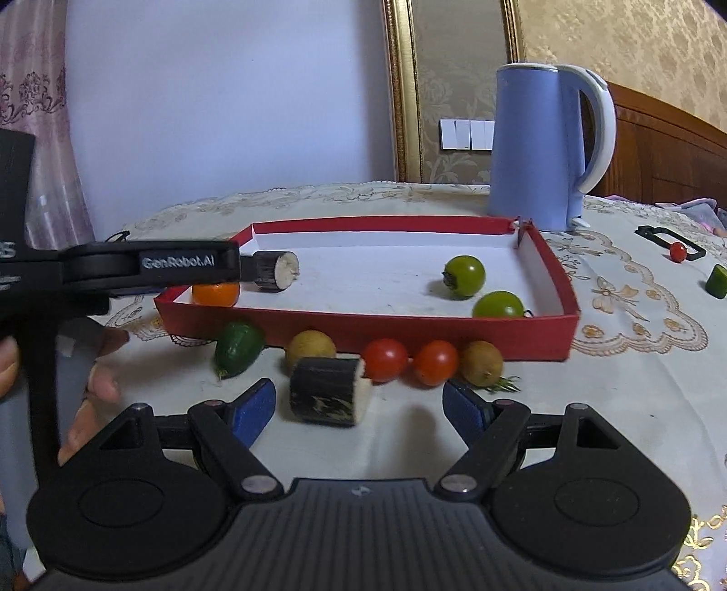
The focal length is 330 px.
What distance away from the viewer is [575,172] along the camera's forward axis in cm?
35.5

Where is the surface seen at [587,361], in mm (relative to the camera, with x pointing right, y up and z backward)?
(151, -39, -187)

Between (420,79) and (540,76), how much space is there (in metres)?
0.574

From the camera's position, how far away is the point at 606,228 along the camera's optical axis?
0.408 m

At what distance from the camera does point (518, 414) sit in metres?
0.083

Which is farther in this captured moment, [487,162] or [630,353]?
[487,162]

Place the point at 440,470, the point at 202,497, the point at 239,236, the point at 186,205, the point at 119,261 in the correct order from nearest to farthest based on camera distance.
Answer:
1. the point at 202,497
2. the point at 119,261
3. the point at 440,470
4. the point at 239,236
5. the point at 186,205

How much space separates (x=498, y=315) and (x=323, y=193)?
1.756 feet

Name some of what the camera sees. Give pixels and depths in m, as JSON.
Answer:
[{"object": "dark cut cylinder", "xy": [328, 397], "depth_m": 0.156}, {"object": "blue kettle", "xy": [545, 146], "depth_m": 0.354}, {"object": "red tray", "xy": [409, 325], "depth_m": 0.194}, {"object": "small green cucumber", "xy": [239, 348], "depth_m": 0.206}, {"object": "tan round fruit", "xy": [311, 347], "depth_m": 0.195}, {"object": "table", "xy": [614, 396], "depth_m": 0.157}]

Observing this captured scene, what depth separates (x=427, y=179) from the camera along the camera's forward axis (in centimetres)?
92.3

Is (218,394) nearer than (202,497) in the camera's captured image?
No

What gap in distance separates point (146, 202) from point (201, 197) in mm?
241

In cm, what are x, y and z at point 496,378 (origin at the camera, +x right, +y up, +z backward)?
(7.6, -4.2, -17.5)

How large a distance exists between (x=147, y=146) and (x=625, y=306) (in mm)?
1324

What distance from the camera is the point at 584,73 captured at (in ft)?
0.889

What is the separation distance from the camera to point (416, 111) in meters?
0.813

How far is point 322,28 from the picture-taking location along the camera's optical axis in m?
0.773

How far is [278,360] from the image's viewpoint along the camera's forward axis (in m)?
0.221
